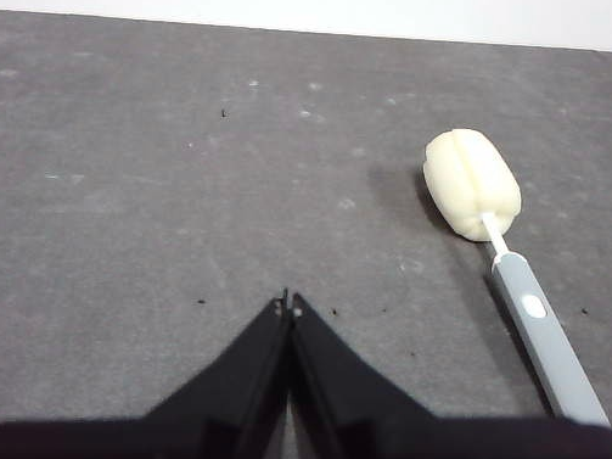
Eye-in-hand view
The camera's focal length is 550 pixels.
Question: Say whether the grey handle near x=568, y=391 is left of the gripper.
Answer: no

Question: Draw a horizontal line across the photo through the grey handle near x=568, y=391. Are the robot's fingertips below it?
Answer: no

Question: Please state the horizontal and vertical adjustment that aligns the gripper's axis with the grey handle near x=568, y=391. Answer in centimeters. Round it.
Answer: right by 13 centimeters, then down by 10 centimeters

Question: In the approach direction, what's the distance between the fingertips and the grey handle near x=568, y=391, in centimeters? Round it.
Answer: 10 centimeters

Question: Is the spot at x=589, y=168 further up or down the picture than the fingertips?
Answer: up

